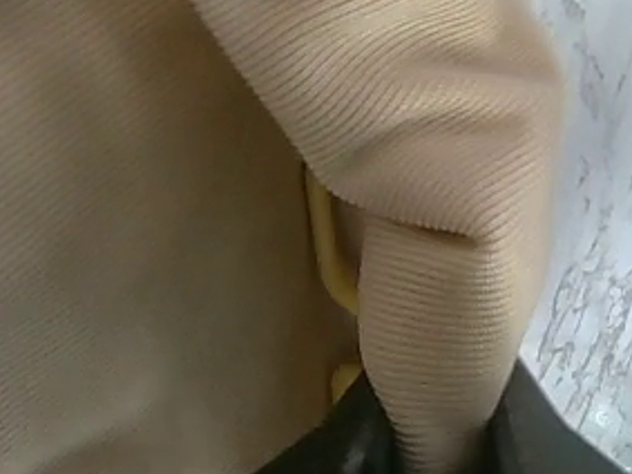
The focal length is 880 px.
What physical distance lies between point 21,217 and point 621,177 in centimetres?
21.0

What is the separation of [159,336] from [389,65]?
0.199 feet

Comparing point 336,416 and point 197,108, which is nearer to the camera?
point 336,416

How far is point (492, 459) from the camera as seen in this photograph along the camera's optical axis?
0.353ft

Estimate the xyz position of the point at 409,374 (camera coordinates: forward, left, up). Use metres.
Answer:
(0.110, -0.012, -0.017)

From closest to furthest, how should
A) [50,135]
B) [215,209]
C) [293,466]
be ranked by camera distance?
[293,466]
[50,135]
[215,209]

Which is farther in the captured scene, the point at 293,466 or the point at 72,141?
the point at 72,141

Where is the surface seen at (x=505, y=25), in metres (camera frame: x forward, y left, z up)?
(0.113, -0.025, 0.028)

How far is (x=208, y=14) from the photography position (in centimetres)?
10.7

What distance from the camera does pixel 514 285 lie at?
4.29 inches

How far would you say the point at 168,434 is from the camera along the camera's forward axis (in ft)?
0.481

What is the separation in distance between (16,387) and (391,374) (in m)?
0.052

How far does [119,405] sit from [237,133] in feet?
0.149

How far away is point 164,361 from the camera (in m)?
0.142

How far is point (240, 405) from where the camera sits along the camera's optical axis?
158 millimetres

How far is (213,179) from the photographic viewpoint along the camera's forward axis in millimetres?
140

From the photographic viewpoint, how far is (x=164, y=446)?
147 millimetres

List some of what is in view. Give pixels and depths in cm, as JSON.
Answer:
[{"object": "trousers", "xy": [414, 320], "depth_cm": 10.9}]
